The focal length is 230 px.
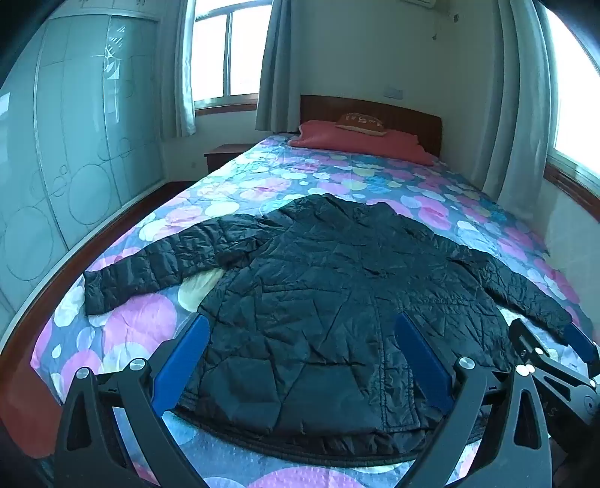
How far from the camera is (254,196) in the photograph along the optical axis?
69.0cm

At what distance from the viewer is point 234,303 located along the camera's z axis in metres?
0.311

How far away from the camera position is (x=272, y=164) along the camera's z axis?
3.344 ft

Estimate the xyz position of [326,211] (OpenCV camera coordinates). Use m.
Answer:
(0.058, -0.095, 0.544)

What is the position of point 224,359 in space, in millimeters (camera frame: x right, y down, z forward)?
(-90, 126, 236)

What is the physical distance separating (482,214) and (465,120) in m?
0.945

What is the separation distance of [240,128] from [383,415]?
217.6 centimetres

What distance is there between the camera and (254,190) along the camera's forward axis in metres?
0.734

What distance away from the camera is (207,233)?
45.0 centimetres

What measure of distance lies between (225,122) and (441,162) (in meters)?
1.878

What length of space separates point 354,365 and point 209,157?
1.918 meters

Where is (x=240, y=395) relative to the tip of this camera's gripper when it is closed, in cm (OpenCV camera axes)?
(-6.4, 11.6, 6.7)

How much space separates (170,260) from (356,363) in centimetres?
36.8

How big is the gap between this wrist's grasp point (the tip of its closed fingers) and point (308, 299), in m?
0.187

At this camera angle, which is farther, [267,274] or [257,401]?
[267,274]

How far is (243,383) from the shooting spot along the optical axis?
0.691 feet

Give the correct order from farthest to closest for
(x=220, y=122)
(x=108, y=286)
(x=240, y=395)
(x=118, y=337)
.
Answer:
(x=220, y=122) > (x=108, y=286) > (x=118, y=337) > (x=240, y=395)

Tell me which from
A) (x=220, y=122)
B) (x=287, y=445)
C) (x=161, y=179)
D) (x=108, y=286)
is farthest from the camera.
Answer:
(x=161, y=179)

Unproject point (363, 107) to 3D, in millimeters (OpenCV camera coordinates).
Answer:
(501, -1166, 1545)

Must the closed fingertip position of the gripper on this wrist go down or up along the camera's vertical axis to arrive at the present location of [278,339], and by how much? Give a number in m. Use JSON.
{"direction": "down", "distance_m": 0.072}

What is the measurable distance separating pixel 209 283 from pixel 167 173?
7.990ft

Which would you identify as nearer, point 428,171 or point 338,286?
point 338,286

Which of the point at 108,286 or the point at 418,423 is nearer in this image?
the point at 418,423

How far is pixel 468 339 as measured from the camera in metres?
0.263

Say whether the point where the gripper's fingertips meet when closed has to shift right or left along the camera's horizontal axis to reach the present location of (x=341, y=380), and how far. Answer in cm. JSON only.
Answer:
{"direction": "right", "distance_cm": 4.3}

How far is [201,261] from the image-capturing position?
0.393 m

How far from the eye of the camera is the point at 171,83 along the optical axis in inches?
59.94
